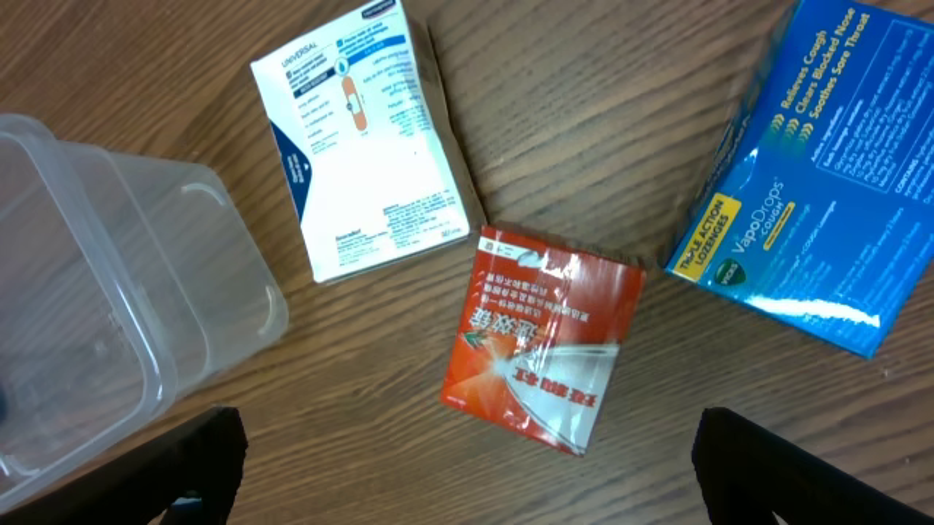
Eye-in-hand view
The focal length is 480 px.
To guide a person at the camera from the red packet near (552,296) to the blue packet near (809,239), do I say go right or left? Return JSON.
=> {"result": "right"}
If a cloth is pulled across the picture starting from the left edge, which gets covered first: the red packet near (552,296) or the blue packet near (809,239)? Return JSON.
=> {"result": "the red packet"}
